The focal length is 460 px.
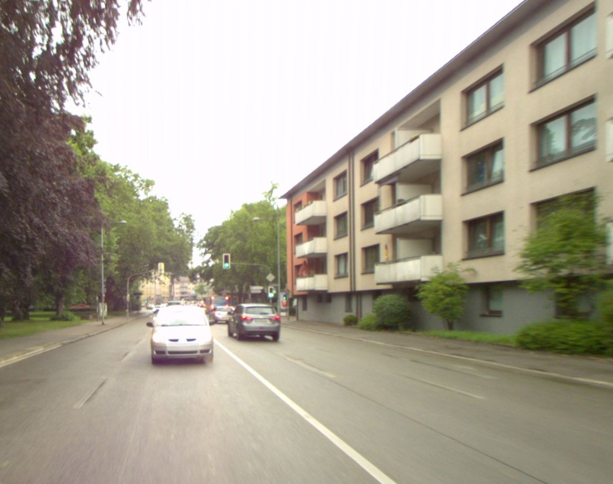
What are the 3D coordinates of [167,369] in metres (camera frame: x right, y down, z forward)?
(-3.49, 3.21, 11.06)

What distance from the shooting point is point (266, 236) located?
6308cm

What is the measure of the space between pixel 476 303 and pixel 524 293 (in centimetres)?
261

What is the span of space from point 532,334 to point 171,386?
39.6ft

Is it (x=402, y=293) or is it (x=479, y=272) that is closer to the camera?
(x=479, y=272)

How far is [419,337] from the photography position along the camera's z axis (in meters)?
22.4

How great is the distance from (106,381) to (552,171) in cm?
1607

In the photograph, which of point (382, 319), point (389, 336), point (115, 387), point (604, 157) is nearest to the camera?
point (115, 387)

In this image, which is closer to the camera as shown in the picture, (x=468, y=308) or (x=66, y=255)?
(x=66, y=255)

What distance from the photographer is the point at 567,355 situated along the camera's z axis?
1534cm

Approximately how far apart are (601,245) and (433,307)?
280 inches

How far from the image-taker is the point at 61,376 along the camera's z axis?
9.70 metres

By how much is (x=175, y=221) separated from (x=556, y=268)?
65.6 m

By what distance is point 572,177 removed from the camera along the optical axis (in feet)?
59.1

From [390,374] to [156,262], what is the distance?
2104 inches

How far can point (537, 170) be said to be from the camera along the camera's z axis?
19.6m

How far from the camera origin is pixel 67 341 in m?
18.9

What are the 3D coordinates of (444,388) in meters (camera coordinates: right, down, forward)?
(2.56, 2.92, 9.97)

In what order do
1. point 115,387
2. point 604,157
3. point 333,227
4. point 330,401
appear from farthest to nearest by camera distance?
1. point 333,227
2. point 604,157
3. point 115,387
4. point 330,401

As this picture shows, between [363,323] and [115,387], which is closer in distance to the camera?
[115,387]

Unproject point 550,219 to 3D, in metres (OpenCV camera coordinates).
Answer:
(6.65, -0.48, 16.39)

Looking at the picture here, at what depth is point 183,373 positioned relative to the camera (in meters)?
10.7

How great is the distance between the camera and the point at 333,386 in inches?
377
